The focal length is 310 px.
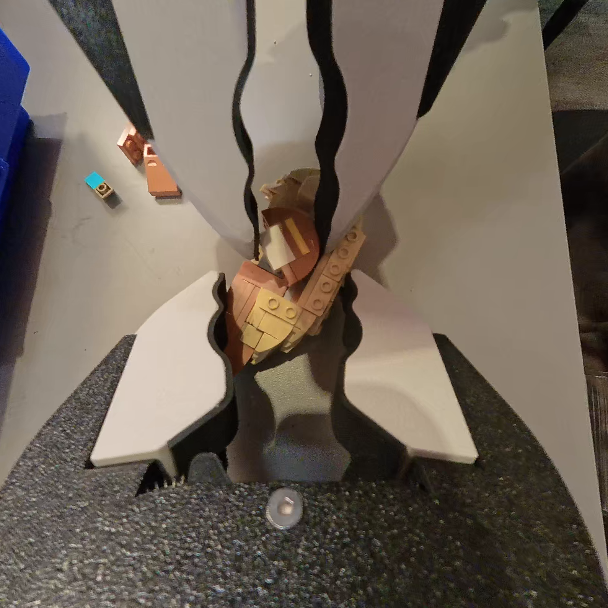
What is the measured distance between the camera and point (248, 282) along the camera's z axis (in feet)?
0.418

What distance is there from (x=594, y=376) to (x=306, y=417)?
0.160 meters

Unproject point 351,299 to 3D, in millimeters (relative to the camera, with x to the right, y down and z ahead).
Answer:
(18, -2, 122)

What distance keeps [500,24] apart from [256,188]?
0.672ft

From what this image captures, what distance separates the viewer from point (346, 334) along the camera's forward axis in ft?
0.359

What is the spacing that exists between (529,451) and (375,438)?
0.098ft

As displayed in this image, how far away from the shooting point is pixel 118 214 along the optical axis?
0.553ft

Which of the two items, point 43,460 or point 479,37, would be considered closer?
point 43,460

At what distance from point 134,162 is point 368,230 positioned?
0.142 metres

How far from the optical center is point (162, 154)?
3.09 inches

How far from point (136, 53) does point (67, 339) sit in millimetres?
144

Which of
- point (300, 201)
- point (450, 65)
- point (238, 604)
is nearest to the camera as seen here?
point (238, 604)

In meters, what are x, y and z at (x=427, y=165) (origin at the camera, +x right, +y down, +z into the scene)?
(0.072, -0.083, 0.186)

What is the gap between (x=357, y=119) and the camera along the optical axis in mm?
83

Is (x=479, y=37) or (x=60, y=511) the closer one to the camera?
(x=60, y=511)

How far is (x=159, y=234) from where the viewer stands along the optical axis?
16.8 centimetres

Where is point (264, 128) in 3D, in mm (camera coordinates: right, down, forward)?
(-25, -108, 186)

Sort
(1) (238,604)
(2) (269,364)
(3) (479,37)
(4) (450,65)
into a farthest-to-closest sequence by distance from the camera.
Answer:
(3) (479,37)
(2) (269,364)
(4) (450,65)
(1) (238,604)

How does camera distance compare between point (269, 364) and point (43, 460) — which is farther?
point (269, 364)

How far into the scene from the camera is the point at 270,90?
0.192 metres

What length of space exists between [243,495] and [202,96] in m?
0.084

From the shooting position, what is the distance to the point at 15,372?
147 mm

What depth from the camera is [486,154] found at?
189 mm
